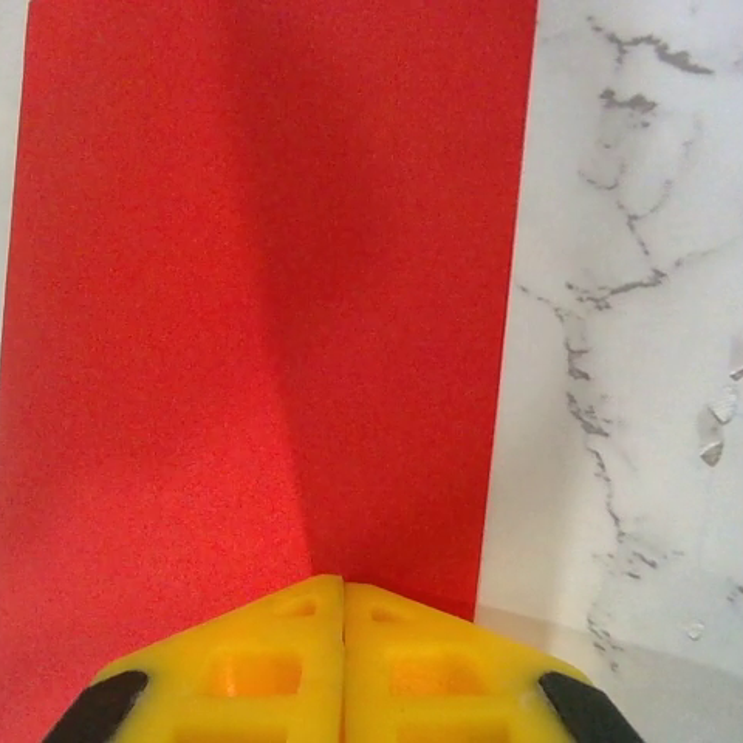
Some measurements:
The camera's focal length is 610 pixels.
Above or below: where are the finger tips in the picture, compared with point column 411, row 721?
Above
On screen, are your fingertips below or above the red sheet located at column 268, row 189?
Below
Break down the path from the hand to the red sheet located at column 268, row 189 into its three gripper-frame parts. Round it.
Left by 1 centimeter, then up by 6 centimeters, then forward by 2 centimeters
